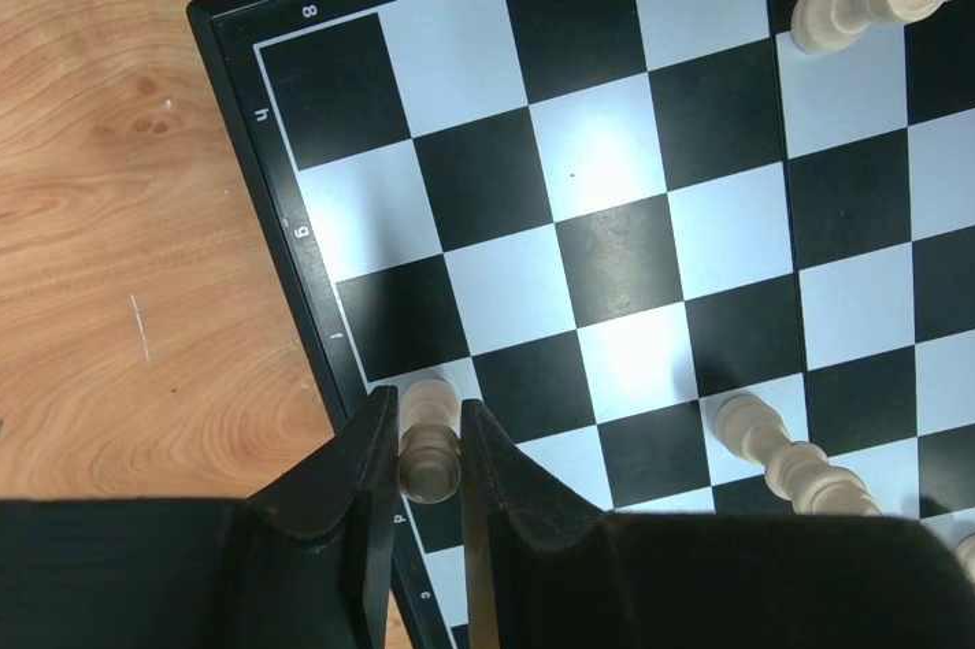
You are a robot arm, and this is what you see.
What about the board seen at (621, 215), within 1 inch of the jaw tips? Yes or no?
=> No.
